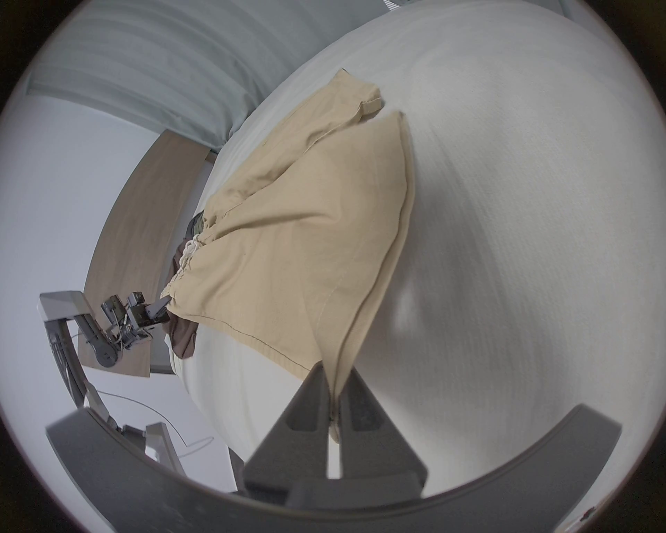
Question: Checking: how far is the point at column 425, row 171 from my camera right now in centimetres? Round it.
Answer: 11

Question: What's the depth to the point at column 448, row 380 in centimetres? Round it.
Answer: 7

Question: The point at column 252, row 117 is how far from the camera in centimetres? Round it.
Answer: 75

